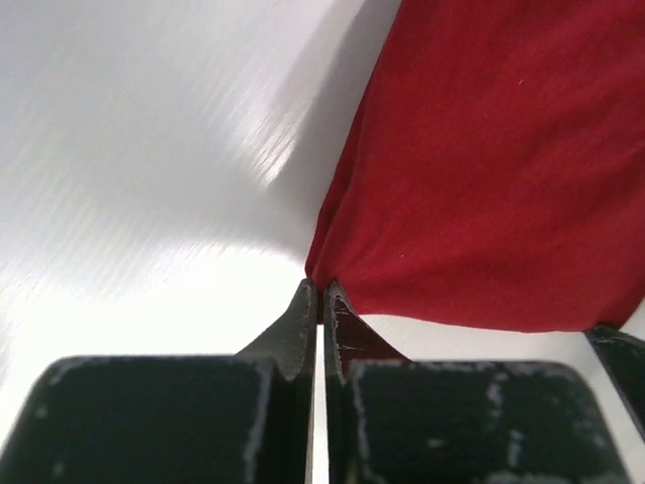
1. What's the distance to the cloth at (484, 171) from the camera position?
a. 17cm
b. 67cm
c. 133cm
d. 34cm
a
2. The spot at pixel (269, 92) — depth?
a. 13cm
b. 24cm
a
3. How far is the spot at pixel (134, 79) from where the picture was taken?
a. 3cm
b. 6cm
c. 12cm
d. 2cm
c
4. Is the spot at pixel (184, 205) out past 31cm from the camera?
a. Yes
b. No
b
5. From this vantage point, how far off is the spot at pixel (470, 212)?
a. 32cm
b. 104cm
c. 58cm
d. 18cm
d
